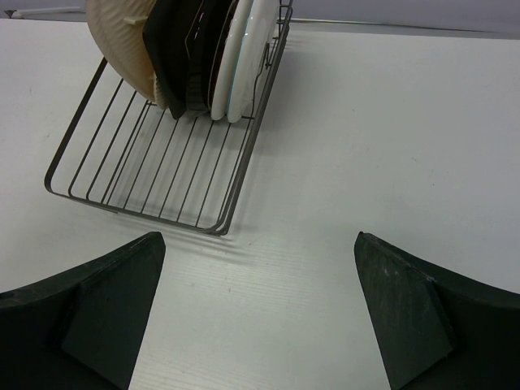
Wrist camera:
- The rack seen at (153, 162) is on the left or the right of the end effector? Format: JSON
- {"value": "left"}
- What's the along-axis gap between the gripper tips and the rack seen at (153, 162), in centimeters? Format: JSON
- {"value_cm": 30.0}
